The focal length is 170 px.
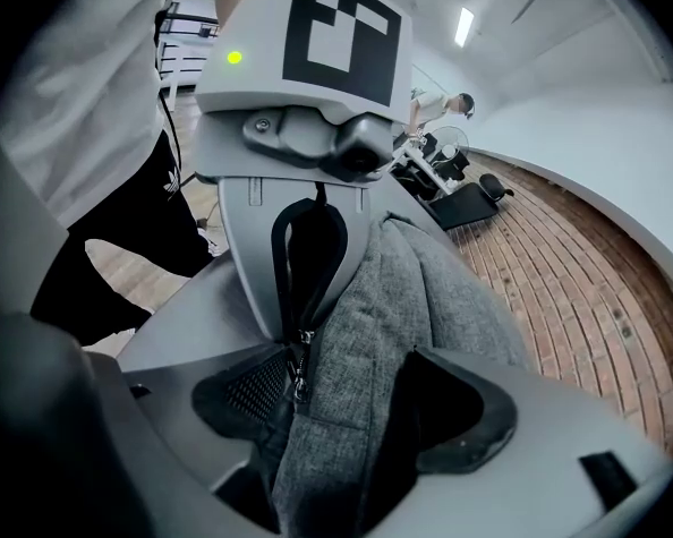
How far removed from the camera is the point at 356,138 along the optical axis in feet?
0.203

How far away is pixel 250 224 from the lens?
0.249 ft

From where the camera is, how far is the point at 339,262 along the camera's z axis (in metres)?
0.110

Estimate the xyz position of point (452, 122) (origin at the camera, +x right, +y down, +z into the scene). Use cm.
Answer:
(184.9, -236.6, 187.3)

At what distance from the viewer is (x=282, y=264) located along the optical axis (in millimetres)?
90

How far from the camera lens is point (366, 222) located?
0.114 meters

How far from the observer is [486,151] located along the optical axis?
1362mm

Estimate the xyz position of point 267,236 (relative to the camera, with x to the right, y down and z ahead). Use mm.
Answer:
(-34, -16, 82)

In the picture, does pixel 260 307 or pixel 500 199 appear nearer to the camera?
pixel 260 307

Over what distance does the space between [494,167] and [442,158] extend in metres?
0.606

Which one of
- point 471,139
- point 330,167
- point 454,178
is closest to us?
point 330,167

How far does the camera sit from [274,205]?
0.260 feet

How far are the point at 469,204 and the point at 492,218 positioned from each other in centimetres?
19.6

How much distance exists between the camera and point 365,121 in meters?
0.059

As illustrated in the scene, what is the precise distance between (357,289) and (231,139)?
0.107m

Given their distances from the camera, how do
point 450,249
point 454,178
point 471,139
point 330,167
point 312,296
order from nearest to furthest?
point 330,167 < point 312,296 < point 450,249 < point 454,178 < point 471,139

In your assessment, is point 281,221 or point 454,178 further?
point 454,178

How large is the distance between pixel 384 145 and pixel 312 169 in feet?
0.127

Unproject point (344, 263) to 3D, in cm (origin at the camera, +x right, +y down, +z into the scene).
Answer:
(0.6, -0.4, 11.2)

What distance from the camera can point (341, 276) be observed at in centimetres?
11.3

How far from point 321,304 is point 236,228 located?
2.62 inches

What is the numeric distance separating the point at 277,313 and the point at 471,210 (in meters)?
1.367

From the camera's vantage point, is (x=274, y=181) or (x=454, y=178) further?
(x=454, y=178)
